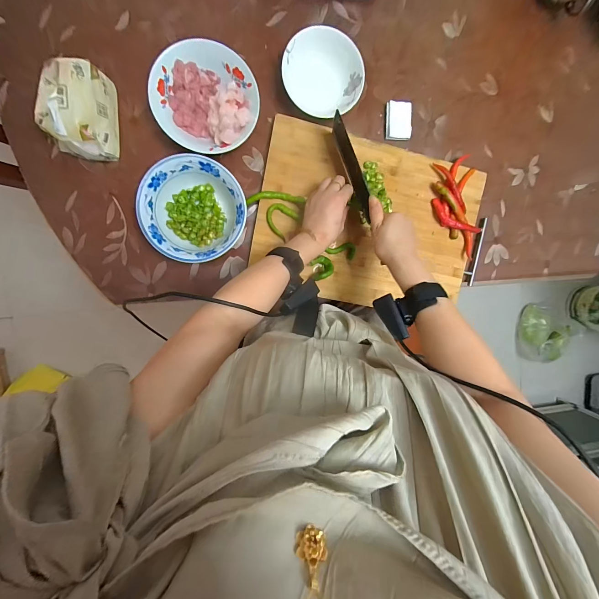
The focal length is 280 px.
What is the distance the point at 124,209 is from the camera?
0.545m

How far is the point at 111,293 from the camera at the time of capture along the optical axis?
0.555 meters

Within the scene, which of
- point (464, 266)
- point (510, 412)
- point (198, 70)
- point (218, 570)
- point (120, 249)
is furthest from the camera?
point (464, 266)

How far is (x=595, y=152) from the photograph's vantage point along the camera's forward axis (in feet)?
2.026

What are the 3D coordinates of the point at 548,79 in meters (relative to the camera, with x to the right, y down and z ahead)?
(0.516, -0.456, 0.590)

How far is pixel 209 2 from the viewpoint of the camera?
0.513 m

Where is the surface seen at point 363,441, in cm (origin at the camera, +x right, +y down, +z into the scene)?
(3.7, 8.3, 16.6)

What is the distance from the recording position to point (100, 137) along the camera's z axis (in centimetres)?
48.5

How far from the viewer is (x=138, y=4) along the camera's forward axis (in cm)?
50.1

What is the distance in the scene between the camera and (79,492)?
0.115 metres

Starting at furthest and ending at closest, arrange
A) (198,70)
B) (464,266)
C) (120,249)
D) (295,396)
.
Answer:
(464,266)
(120,249)
(198,70)
(295,396)

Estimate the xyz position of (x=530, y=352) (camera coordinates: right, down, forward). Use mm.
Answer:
(1172, 270, 1444)

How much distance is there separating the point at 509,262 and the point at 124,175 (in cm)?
82.9

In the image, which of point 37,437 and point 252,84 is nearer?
point 37,437

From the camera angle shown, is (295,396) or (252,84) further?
(252,84)

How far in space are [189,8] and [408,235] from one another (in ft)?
1.852

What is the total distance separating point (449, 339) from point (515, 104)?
0.566 m

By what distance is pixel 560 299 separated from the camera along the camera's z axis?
1.368 metres

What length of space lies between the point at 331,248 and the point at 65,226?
0.508 m

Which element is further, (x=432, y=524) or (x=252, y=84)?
(x=252, y=84)

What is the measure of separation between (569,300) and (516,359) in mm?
374

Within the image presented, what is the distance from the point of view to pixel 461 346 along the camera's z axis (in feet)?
1.164

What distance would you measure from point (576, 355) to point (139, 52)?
2099 millimetres
